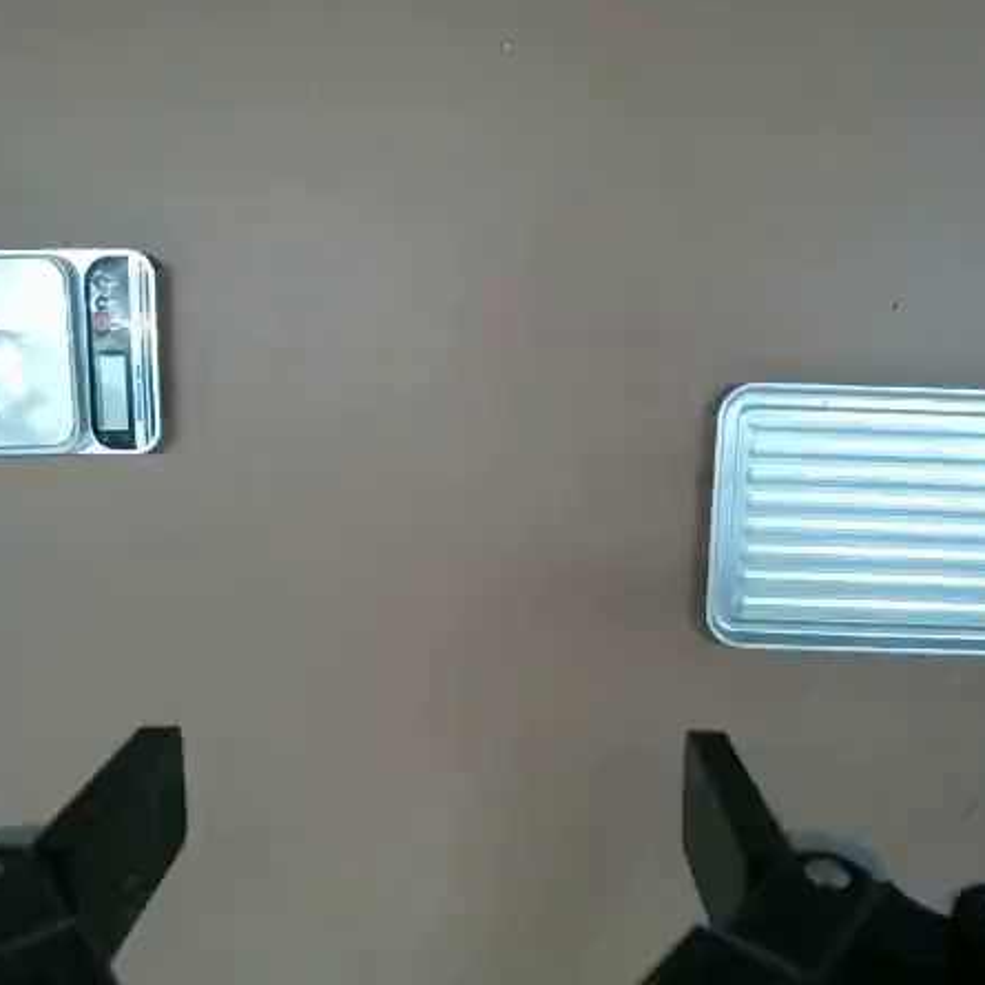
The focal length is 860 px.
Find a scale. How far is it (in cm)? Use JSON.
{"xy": [76, 308], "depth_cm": 62.0}
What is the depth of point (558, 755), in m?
0.668
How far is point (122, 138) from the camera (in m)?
0.620
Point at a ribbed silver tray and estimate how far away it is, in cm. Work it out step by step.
Location: (888, 519)
Endpoints: (882, 651), (892, 388)
Size in the image = √((892 - 882)² + (651 - 388)²) = 263 px
True size ≈ 19.8 cm
Depth = focal length × true size / size in the image = 860 × 19.8 / 263 = 64.7 cm
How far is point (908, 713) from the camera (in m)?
0.660
